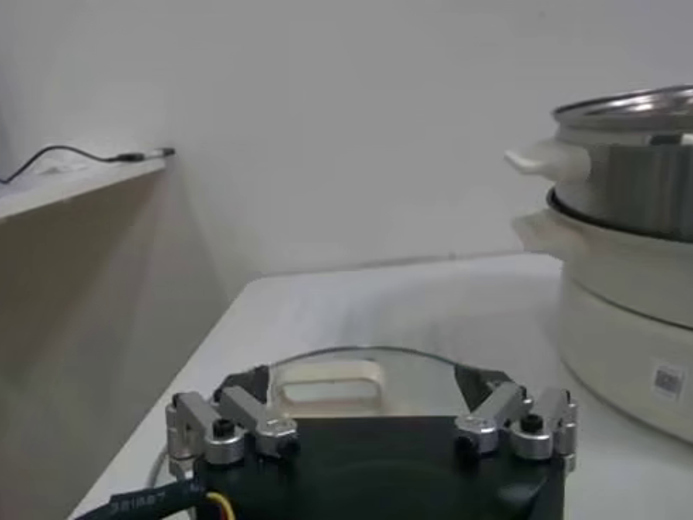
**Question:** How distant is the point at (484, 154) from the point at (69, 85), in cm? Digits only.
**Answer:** 62

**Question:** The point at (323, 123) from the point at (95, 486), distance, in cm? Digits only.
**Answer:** 52

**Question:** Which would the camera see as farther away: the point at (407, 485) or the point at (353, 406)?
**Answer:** point at (353, 406)

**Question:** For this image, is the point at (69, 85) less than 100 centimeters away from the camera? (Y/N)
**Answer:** Y

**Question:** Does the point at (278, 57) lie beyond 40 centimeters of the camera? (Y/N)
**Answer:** Y

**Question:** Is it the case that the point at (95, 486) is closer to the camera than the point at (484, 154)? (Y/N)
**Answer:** Y

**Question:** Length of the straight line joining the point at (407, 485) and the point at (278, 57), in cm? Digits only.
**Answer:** 63

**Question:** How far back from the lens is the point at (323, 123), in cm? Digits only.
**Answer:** 67

